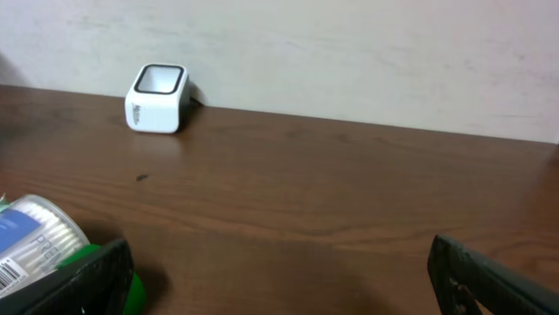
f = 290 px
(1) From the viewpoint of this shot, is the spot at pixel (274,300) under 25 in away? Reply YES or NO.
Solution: YES.
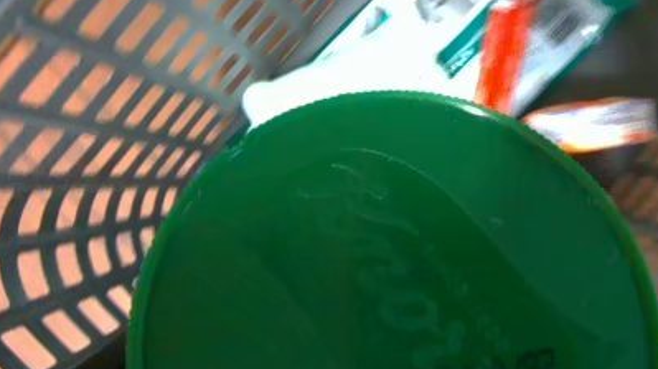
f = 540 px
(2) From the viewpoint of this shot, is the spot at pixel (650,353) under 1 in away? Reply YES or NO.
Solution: NO.
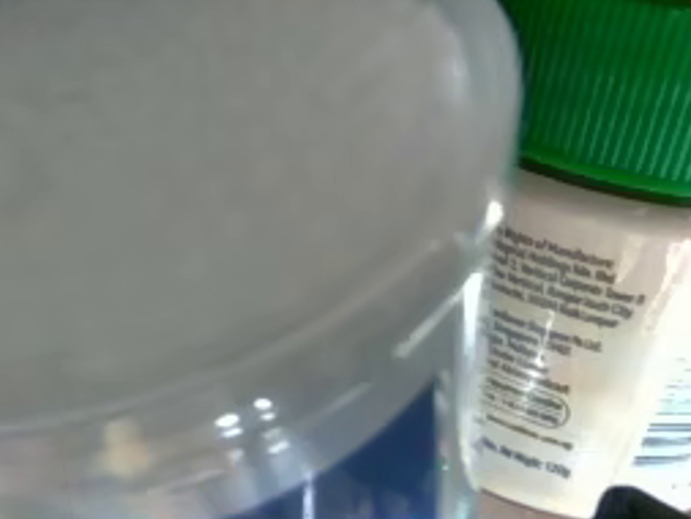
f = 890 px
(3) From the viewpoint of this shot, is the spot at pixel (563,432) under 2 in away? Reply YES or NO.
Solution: NO.
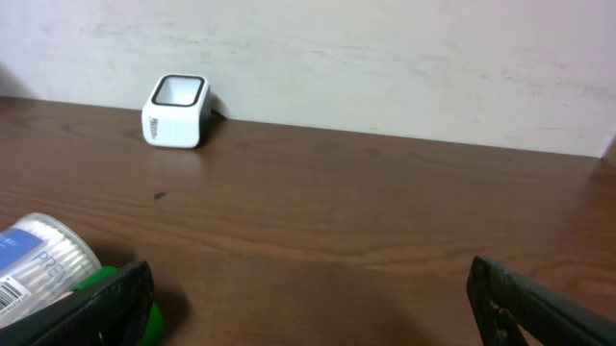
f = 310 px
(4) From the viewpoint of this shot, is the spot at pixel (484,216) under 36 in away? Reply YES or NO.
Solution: YES.
